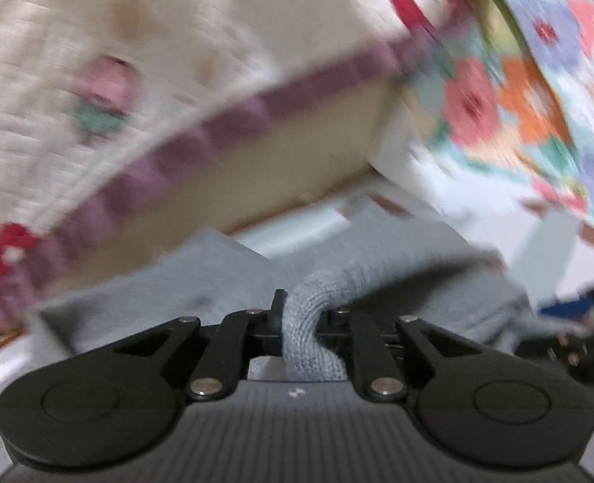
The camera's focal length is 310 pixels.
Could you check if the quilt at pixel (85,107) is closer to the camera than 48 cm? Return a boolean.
True
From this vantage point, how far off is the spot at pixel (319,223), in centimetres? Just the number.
36.1
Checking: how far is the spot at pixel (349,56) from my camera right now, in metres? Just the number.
0.302
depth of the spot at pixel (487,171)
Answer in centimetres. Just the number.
40.7
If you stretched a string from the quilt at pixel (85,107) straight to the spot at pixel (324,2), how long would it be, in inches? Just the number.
10.7
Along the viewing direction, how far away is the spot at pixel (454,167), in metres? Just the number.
0.428
